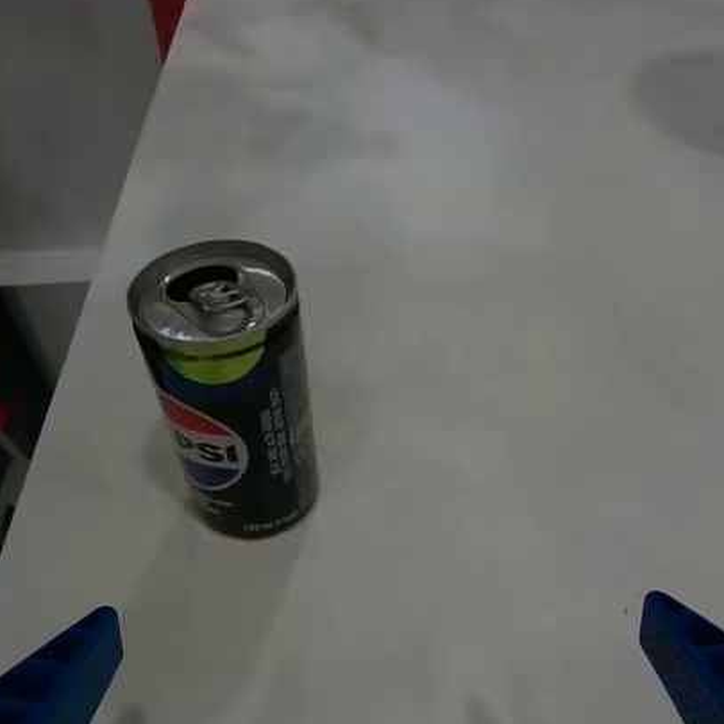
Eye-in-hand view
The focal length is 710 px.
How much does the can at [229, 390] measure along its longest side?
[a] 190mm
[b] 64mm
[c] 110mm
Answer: c
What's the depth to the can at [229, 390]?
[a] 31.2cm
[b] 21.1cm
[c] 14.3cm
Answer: b
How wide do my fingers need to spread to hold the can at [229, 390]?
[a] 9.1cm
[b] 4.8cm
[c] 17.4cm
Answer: b
